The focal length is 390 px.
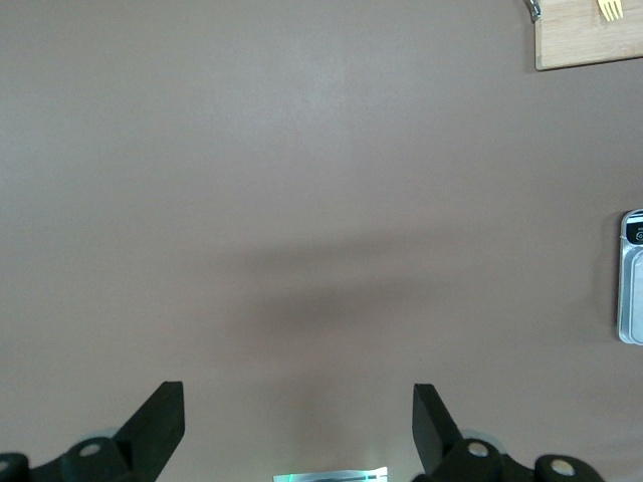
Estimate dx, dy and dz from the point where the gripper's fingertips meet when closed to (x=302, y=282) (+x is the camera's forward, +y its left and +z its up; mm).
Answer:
(416, 22, 7)

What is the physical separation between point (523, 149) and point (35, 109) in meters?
0.67

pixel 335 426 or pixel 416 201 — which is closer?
pixel 416 201

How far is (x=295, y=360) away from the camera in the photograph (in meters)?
0.61

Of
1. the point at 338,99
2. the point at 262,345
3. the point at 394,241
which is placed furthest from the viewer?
the point at 262,345

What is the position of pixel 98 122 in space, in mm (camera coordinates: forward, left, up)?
(534, 312, 171)

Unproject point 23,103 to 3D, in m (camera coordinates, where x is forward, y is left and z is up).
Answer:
(0.530, 0.413, 0.194)

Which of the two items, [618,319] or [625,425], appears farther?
[625,425]

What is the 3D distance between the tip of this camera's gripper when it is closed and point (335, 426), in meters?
0.53

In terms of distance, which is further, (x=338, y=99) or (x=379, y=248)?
(x=379, y=248)

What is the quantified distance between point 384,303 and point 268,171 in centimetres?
25.8

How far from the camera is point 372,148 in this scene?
1.758 ft

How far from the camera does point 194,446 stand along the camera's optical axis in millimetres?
647

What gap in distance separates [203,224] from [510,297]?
46.8 centimetres

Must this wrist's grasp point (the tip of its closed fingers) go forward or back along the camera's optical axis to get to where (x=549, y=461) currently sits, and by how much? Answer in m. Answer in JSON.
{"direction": "back", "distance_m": 0.066}

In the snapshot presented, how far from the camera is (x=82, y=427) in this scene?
2.108 feet

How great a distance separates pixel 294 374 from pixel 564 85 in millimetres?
563

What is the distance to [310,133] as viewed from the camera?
1.747 feet

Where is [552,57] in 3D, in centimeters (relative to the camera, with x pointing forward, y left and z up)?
(50.3, -29.7, 24.5)

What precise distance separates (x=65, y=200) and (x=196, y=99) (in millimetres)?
242

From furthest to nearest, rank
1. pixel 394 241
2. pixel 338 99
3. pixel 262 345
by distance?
pixel 262 345 → pixel 394 241 → pixel 338 99

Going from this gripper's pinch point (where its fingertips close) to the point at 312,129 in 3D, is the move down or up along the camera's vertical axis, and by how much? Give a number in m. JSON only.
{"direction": "up", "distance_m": 0.221}

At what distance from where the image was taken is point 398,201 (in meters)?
0.55

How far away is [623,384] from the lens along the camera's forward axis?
1.995ft

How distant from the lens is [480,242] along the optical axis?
1.847 feet

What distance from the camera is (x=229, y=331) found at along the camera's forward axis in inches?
23.62

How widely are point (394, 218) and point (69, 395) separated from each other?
1.943ft
